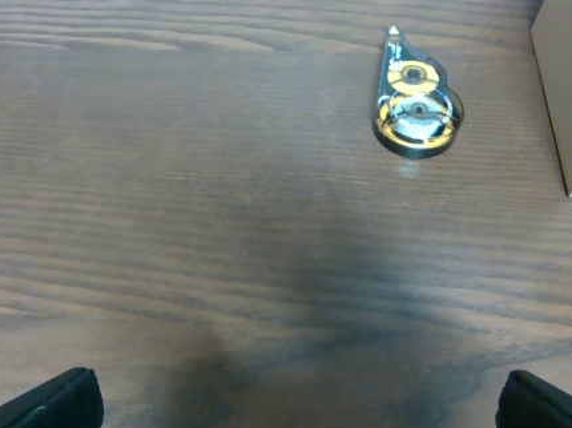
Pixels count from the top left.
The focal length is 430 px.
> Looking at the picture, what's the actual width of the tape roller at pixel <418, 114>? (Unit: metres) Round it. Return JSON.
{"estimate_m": 0.04}
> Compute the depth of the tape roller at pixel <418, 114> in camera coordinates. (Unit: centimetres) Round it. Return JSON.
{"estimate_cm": 23}
